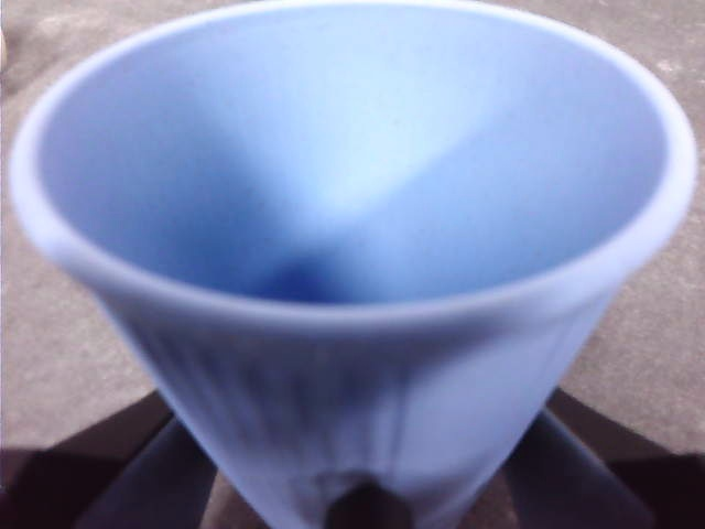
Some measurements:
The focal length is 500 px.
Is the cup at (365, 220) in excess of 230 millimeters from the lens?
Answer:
No
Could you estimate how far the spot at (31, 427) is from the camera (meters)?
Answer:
Its depth is about 0.148 meters.
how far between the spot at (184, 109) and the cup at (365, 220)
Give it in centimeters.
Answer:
Estimated: 4.6 centimeters.
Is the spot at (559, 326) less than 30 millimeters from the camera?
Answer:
No
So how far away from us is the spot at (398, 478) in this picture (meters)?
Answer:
0.071 meters or so.
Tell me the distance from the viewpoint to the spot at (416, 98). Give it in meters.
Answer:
Estimated at 0.100 meters.
